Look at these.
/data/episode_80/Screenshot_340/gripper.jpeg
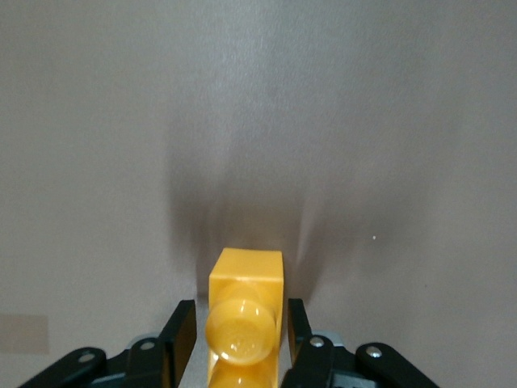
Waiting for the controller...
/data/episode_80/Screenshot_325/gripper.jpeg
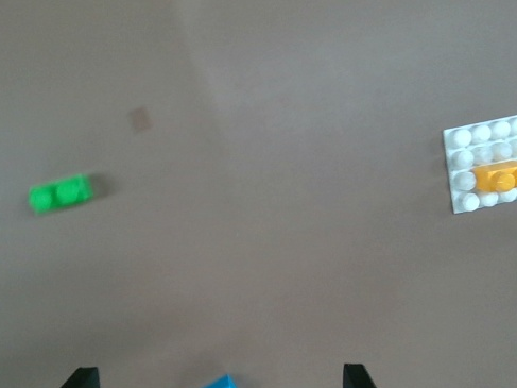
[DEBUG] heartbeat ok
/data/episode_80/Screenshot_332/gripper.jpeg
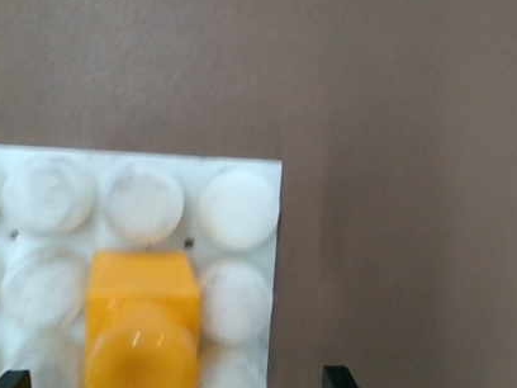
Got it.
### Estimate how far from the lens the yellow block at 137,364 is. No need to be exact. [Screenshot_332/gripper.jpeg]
116 millimeters

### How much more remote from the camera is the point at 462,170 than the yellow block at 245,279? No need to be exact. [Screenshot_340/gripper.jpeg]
23 millimeters

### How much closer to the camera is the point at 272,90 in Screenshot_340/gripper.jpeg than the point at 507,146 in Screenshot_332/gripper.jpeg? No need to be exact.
43 millimeters

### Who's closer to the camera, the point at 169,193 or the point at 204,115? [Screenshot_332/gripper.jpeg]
The point at 169,193

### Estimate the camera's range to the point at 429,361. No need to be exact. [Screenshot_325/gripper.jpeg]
640 millimeters

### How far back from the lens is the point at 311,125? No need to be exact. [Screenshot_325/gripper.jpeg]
582 millimeters

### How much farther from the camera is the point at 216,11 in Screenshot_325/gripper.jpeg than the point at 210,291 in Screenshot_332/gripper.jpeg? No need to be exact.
393 millimeters

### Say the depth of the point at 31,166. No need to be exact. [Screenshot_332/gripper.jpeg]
149 millimeters

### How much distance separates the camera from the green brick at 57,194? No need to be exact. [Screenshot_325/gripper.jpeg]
487 millimeters

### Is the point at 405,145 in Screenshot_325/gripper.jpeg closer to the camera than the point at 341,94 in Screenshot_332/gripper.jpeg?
No

